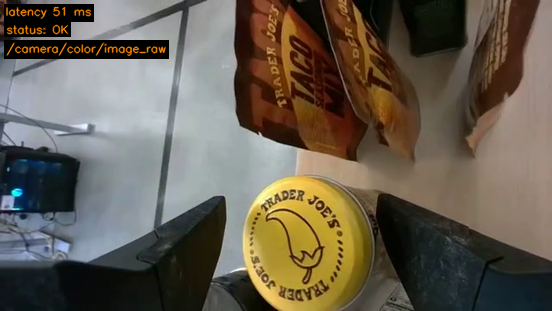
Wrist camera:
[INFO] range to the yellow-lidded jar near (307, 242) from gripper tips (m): 0.021
